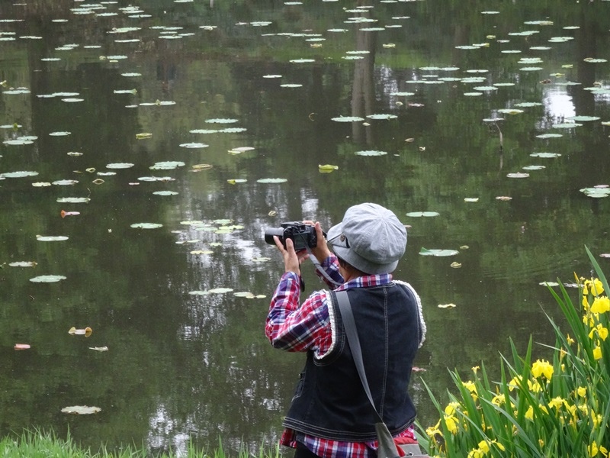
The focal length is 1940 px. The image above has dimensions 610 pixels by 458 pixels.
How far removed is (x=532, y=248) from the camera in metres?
11.9

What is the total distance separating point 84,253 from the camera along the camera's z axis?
12117mm

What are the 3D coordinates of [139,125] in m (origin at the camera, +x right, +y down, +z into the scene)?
(-1.58, -0.99, 18.61)

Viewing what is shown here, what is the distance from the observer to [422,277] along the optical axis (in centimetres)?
1112

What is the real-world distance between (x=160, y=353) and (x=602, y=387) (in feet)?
16.2

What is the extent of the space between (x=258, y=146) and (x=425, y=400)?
27.9ft

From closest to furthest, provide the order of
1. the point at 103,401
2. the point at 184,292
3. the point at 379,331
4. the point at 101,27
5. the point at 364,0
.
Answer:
the point at 379,331 < the point at 103,401 < the point at 184,292 < the point at 101,27 < the point at 364,0

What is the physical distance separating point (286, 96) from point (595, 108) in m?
3.80

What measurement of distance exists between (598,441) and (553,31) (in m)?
24.5

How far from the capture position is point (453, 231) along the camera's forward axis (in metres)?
12.6

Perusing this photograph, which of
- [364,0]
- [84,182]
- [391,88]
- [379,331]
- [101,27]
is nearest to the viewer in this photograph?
[379,331]

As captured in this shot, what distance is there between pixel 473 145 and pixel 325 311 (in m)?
11.1

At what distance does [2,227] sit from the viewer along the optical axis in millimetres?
12969

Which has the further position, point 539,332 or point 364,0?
point 364,0

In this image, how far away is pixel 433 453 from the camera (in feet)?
17.2

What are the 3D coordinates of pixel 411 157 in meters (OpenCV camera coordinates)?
(0.87, -0.58, 15.91)

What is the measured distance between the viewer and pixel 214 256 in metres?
11.9

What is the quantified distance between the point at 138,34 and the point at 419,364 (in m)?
21.3

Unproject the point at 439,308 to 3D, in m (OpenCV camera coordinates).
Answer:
(0.72, 0.42, 10.41)

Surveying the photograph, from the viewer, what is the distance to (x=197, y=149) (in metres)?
16.8

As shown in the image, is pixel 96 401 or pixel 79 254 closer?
pixel 96 401

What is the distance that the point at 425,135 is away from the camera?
57.0 feet

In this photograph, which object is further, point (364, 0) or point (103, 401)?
point (364, 0)
